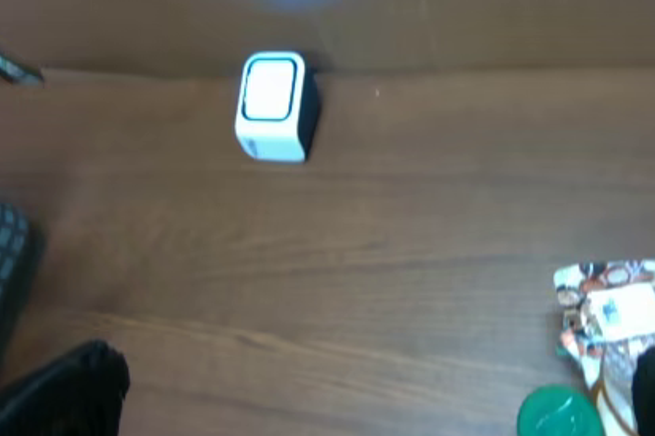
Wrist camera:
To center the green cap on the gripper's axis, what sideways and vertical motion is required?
Right 5.3 inches, then down 10.9 inches
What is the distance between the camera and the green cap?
~15.9 inches
